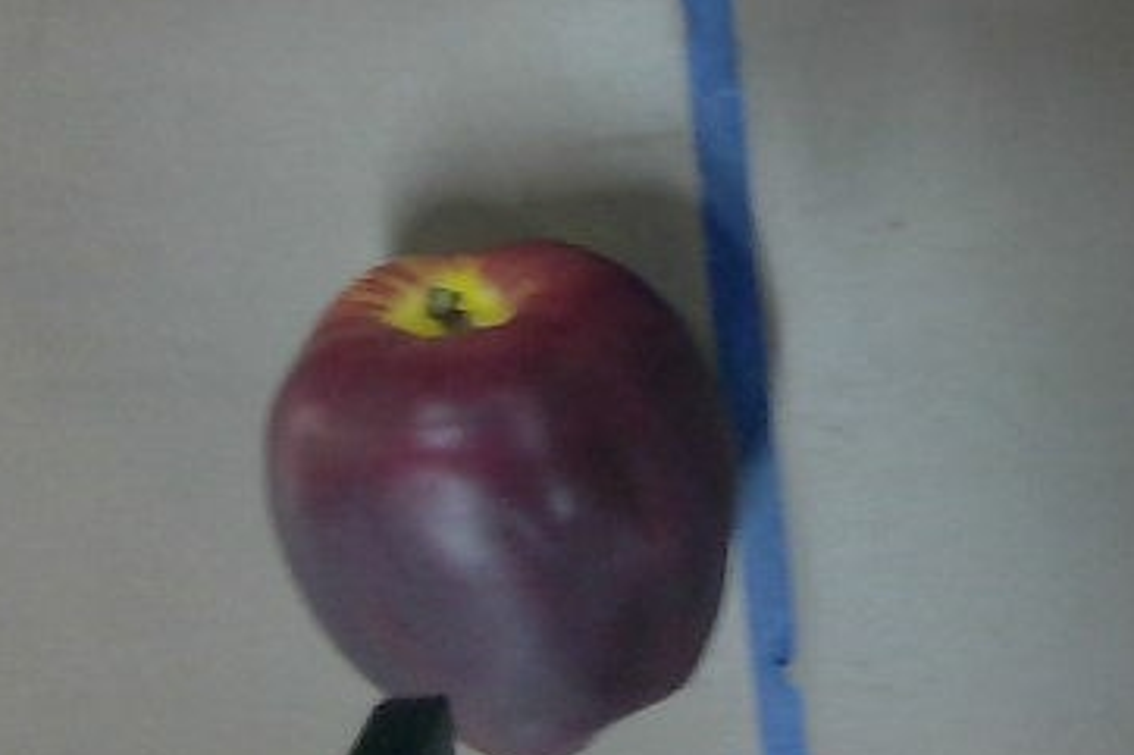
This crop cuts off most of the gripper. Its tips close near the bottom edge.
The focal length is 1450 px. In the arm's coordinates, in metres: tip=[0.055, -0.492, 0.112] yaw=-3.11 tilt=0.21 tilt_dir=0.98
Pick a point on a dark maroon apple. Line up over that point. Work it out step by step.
Dark maroon apple: pixel (499, 446)
Going straight down, the gripper lands at: (924, 331)
Gap right in the image: about -0.063 m
Gap up in the image: about 0.004 m
Image right, in the arm's axes = (cos(yaw), sin(yaw)) = (cos(-3.11), sin(-3.11)) = (-1.000, -0.032)
Image up, in the arm's axes = (-sin(yaw), cos(yaw)) = (0.032, -1.000)
Move = gap right * image right + gap up * image up = -0.063 * (-1.000, -0.032) + 0.004 * (0.032, -1.000) = (0.063, -0.002) m
New position = tip + move = (0.055, -0.492) + (0.063, -0.002) = (0.118, -0.494) m
Distance to move = sqrt(0.063^2 + (-0.002)^2) = 0.063 m
Lined up before moving (within 0.02 m)? 0.063 >= 0.02, so no
